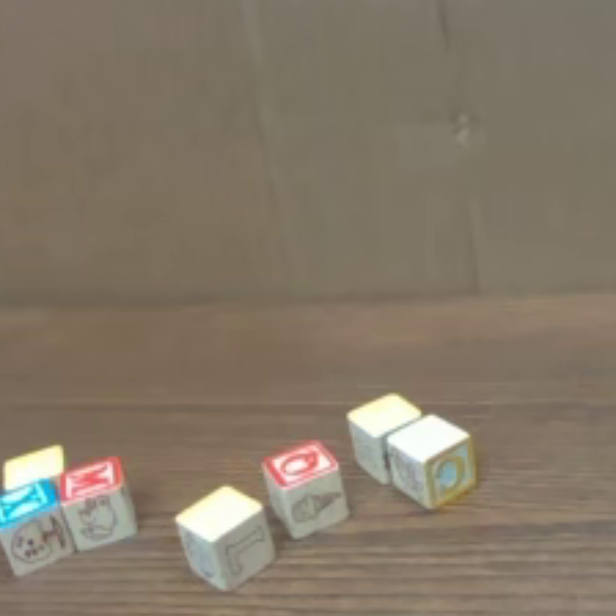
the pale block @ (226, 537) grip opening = 4.2 cm
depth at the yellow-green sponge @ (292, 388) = Not visible
